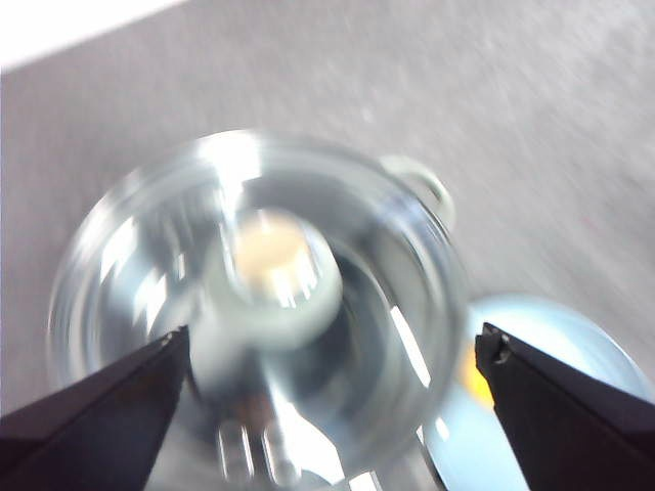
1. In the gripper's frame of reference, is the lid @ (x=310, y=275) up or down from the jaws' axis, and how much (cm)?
Down by 2.6 cm.
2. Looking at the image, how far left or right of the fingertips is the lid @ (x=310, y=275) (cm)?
Left by 1.2 cm.
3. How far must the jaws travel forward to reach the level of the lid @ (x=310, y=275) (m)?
0.103 m.
